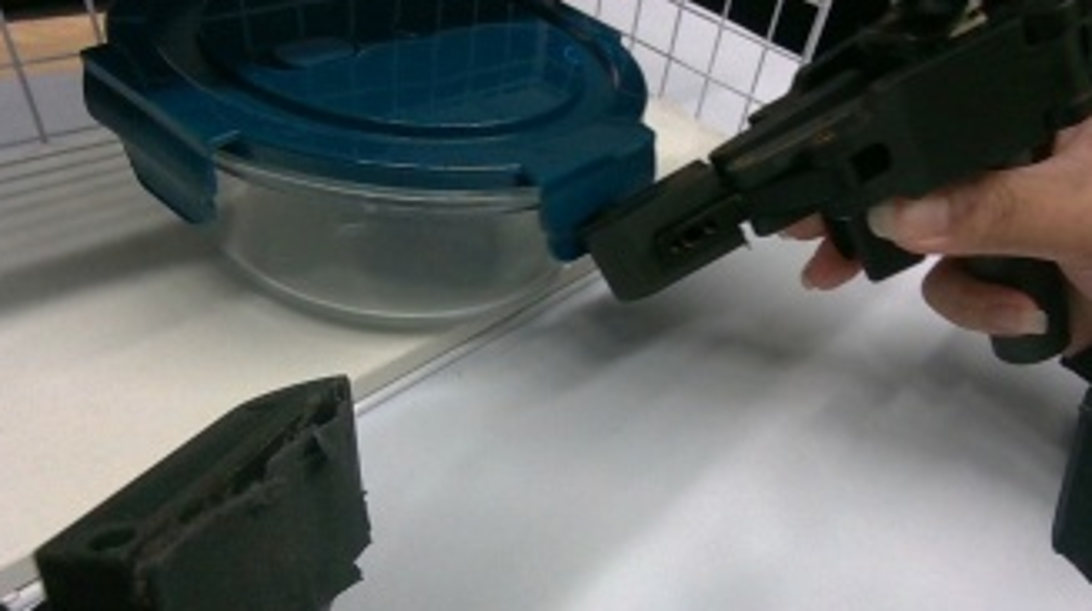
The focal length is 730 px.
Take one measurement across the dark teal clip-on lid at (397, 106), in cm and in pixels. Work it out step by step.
Physical size ≈ 15.1 cm
Edge pixels: (89, 76), (647, 132)
Apparent size = sqrt((647 - 89)^2 + (132 - 76)^2) = 561 px
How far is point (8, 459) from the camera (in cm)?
17.0
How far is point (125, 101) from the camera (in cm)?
18.9
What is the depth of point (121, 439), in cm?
18.1
